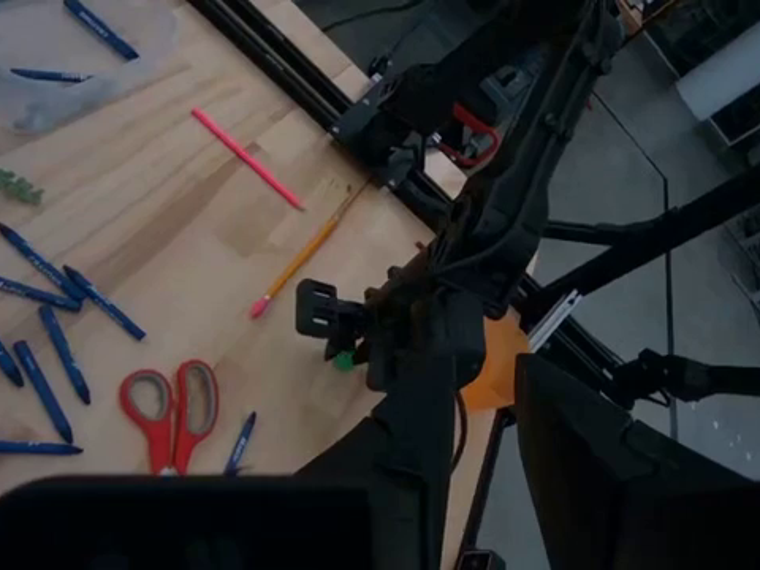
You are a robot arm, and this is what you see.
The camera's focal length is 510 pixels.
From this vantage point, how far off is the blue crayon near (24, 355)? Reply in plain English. Seen from the camera, the blue crayon near (24, 355) lies at a depth of 389 mm.
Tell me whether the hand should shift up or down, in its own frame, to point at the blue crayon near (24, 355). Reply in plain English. In the gripper's own frame, pointing straight at the blue crayon near (24, 355) requires the gripper to move down.
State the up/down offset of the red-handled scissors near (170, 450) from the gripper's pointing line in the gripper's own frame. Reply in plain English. Relative to where the jaws point in the wrist view, the red-handled scissors near (170, 450) are 219 mm down.
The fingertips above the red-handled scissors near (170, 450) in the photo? Yes.
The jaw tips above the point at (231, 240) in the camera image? No.
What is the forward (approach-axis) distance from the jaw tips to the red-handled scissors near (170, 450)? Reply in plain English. Along the tool axis, the red-handled scissors near (170, 450) sit beyond the tool tip by 260 mm.
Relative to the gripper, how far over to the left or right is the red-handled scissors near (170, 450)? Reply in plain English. With respect to the gripper tips, the lateral displacement of the red-handled scissors near (170, 450) is 240 mm to the left.
